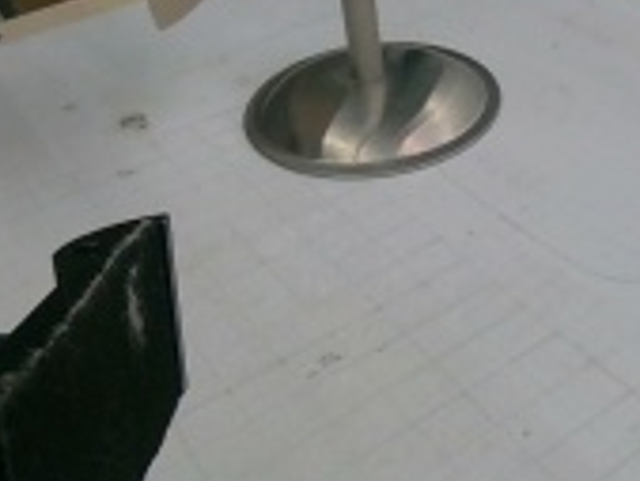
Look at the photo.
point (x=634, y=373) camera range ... 11.7 inches
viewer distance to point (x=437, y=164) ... 16.7 inches
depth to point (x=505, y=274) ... 13.8 inches
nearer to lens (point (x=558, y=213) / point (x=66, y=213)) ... Point (x=558, y=213)
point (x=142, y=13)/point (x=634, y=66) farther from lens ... Point (x=142, y=13)
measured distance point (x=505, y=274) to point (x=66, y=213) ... 9.1 inches
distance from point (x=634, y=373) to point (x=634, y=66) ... 9.6 inches
